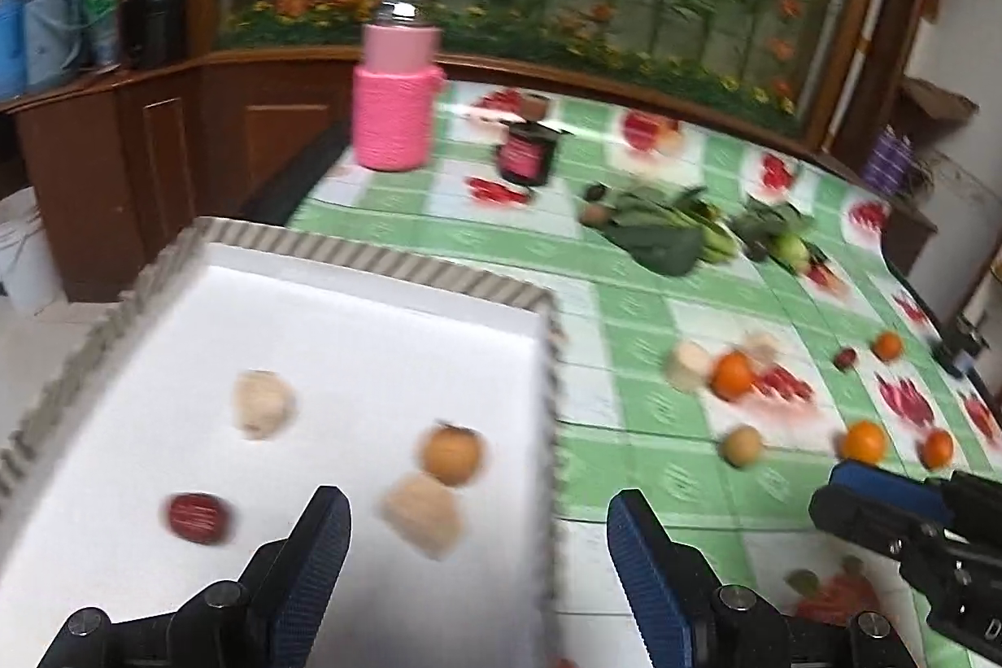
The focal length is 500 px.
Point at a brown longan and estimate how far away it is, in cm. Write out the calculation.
Position in the image: (453, 454)
Edges: (419, 449), (483, 463)
Span in the image = sqrt((483 - 419)^2 + (463 - 449)^2) = 66 px
True span: about 2.9 cm
Distance = focal length * true span / span in the image = 500 * 2.9 / 66 = 22.0 cm
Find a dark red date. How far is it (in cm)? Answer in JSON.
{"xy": [197, 517], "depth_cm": 16.8}
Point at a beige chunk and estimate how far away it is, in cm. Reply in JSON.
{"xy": [423, 513], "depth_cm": 18.3}
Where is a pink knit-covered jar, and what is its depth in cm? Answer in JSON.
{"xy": [396, 92], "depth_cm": 39.5}
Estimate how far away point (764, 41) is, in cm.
106.0
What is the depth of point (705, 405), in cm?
29.1
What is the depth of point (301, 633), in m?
0.079
